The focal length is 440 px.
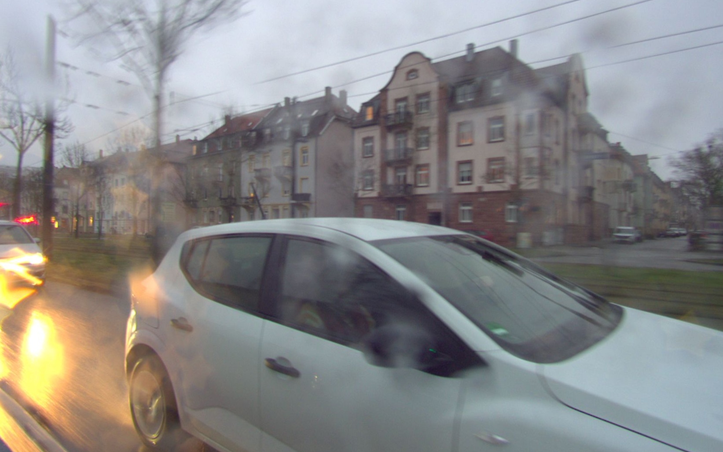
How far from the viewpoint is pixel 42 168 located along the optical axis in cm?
1439

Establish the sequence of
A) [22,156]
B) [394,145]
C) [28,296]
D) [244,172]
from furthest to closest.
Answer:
[244,172] > [394,145] > [22,156] > [28,296]

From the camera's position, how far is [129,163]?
3388cm

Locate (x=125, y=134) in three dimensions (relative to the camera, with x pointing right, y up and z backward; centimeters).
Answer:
(-1848, 696, -3310)

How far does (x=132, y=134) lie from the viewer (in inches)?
1325

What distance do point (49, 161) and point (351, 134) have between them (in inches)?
1691

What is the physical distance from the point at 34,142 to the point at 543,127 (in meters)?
34.0

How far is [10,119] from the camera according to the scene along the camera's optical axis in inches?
663

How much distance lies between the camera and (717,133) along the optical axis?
31.6m

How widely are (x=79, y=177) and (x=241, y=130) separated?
80.9 ft

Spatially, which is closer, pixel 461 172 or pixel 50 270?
pixel 50 270

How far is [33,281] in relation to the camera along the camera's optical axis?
32.5 ft

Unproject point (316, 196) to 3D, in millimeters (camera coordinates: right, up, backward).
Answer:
(-5216, 3291, -50589)

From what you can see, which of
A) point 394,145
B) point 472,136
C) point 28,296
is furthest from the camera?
point 394,145

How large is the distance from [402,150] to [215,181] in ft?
105

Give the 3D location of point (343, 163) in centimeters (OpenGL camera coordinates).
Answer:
(-224, 761, -5420)

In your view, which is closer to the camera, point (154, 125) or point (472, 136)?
point (154, 125)

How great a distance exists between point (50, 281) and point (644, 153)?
641 inches

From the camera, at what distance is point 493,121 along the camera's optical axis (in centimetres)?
3835

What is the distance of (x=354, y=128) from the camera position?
46873 mm

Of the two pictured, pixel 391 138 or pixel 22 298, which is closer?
pixel 22 298

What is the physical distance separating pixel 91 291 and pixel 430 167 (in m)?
35.1

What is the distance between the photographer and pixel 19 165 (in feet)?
59.8
